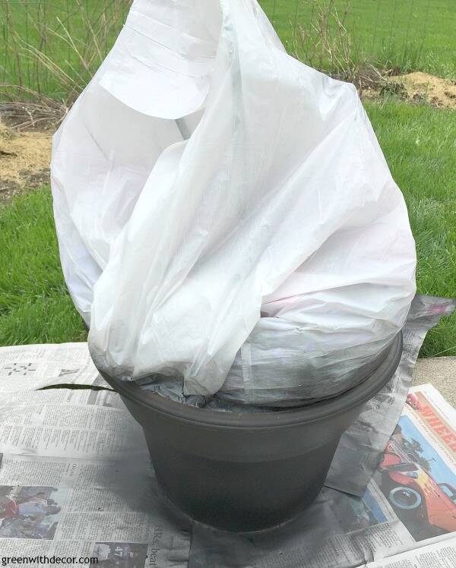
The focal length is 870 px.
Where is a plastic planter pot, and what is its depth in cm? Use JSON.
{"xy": [247, 452], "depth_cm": 99.4}
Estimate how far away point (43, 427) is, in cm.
129.6
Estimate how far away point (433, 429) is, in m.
1.325
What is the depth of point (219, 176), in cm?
96.1
